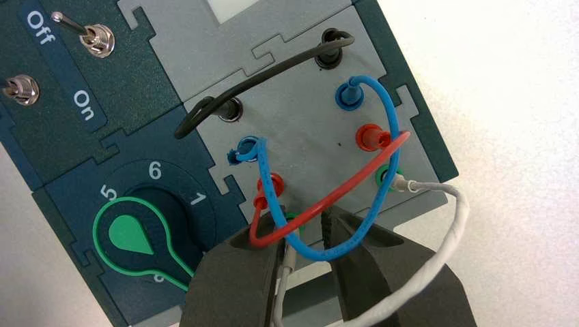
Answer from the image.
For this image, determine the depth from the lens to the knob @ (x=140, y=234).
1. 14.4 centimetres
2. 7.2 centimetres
1.
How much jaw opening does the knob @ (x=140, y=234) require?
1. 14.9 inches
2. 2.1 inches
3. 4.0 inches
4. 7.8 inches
2.
